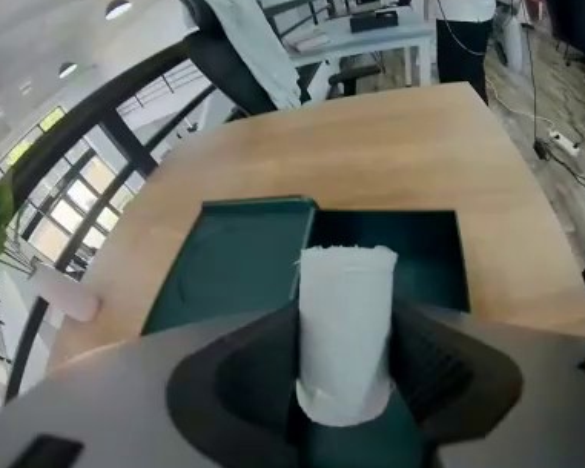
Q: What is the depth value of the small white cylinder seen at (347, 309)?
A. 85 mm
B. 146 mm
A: A.
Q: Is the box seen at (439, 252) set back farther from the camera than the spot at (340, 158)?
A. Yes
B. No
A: B.
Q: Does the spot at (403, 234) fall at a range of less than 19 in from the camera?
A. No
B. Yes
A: B.
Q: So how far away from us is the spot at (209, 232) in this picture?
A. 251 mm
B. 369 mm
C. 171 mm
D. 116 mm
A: A.
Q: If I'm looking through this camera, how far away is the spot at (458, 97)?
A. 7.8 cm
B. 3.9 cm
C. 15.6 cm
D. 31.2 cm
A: D.
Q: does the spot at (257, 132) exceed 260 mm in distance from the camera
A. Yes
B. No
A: A.
